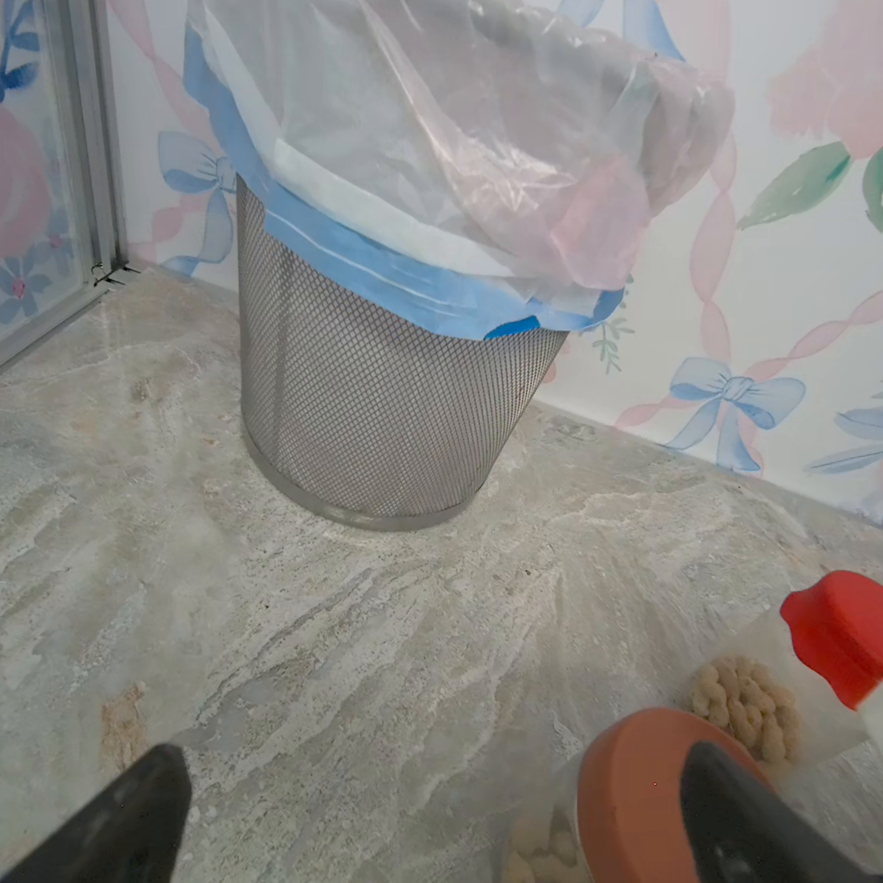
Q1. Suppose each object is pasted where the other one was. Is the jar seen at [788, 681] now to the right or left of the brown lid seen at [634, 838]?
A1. left

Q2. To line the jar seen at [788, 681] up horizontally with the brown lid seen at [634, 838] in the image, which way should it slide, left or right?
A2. left

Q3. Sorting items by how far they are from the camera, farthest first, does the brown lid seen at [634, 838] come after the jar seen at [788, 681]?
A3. yes

